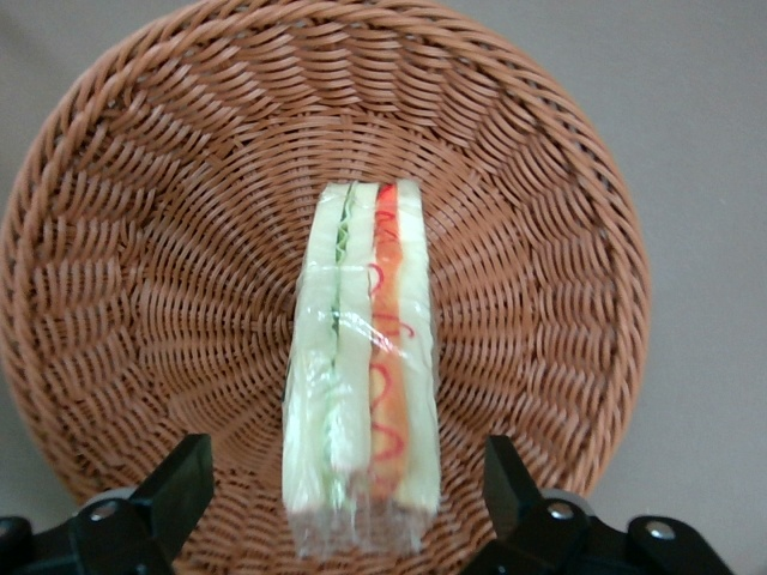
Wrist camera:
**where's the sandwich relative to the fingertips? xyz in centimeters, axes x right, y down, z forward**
(0.4, -2.8, -0.5)

